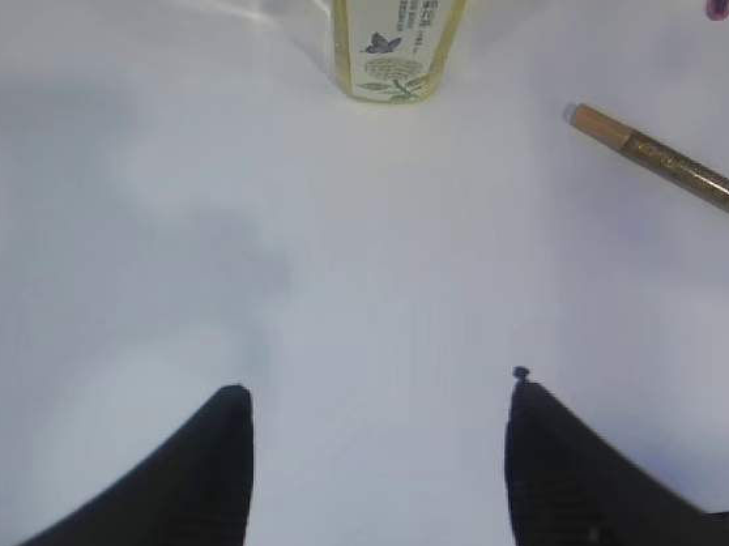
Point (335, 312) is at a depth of 35.2 cm.
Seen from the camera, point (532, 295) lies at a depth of 35.6 cm.
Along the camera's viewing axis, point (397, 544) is 33.9 cm out.
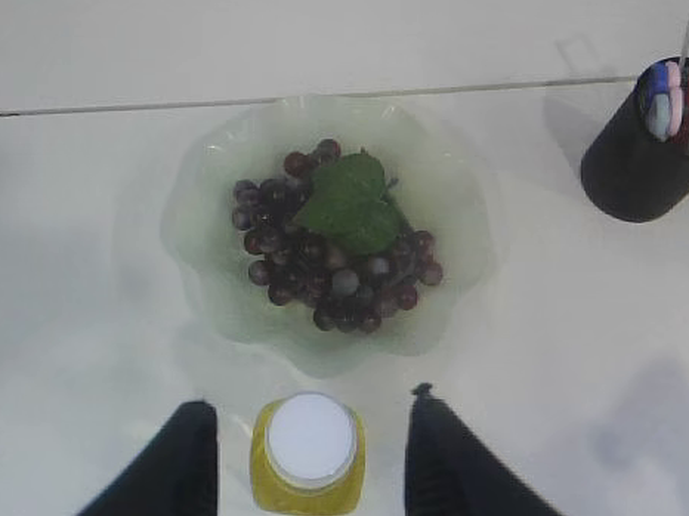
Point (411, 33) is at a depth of 66.0 cm.
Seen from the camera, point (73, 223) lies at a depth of 56.6 cm.
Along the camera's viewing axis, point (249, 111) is 61.5 cm out.
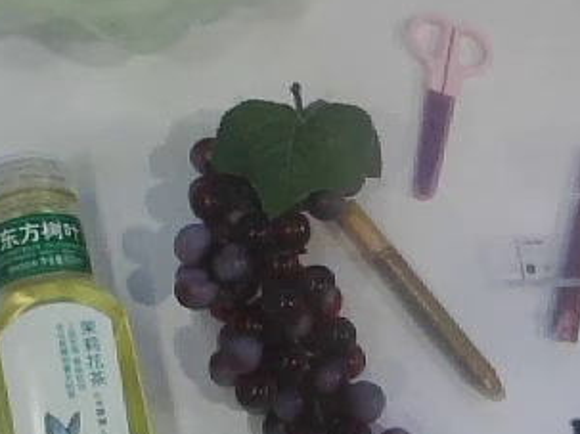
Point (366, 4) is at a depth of 56.2 cm.
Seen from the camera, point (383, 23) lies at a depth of 55.9 cm.
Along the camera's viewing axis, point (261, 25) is 53.8 cm out.
